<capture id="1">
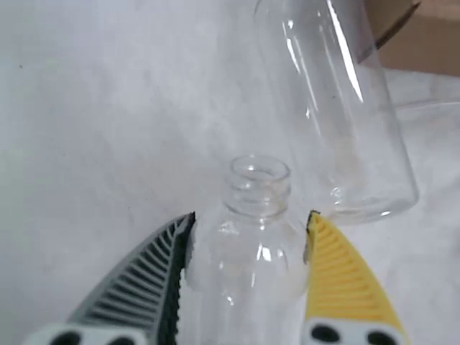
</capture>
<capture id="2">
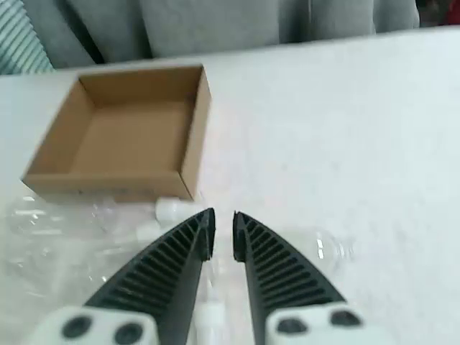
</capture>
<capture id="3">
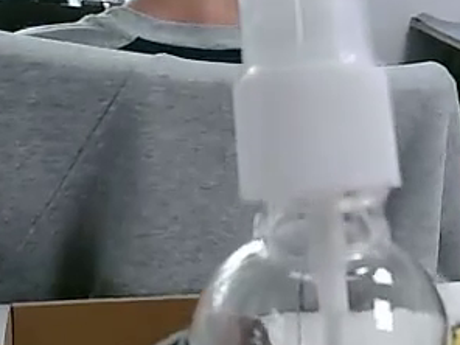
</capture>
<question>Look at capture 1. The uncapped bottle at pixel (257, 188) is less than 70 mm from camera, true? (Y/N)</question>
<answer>N</answer>
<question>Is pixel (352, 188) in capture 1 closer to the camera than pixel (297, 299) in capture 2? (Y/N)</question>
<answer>N</answer>
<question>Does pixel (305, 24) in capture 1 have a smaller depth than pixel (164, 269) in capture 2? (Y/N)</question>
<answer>N</answer>
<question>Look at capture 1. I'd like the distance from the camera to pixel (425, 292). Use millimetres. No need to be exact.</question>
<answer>Approx. 150 mm</answer>
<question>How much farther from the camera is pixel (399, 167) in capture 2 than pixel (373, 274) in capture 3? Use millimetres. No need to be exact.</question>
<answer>241 mm</answer>
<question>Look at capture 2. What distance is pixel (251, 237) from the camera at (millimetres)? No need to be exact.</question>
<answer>Approx. 120 mm</answer>
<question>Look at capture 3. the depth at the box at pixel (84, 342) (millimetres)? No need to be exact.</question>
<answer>Approx. 456 mm</answer>
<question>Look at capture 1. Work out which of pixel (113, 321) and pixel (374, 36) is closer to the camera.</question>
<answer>Pixel (113, 321)</answer>
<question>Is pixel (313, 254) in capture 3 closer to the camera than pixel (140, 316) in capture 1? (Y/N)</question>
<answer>N</answer>
